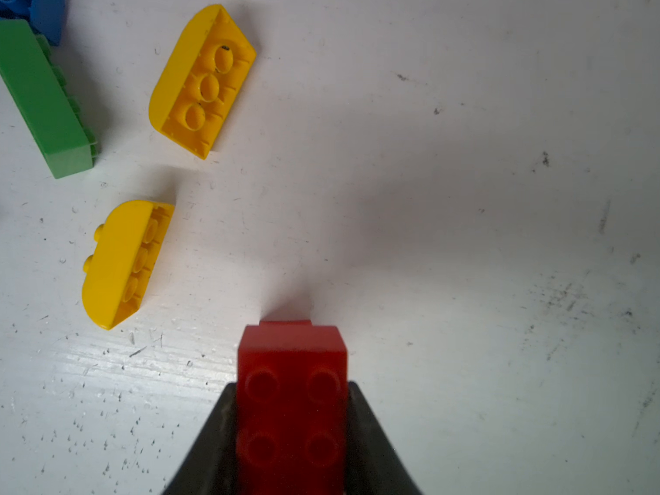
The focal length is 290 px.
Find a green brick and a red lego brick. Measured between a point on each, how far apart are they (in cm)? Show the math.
Green brick: at (19, 49), depth ≈ 14.0 cm
Red lego brick: at (292, 394), depth ≈ 8.0 cm
Difference in the image plane ≈ 17.8 cm
Depth difference = 14.0 - 8.0 = 6.0 cm
Distance = √(difference in the image plane² + depth difference²) = √(17.8² + 6.0²) = 18.8 cm
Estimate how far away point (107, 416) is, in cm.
17.8
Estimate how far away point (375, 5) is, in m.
0.178
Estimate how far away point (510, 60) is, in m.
0.184
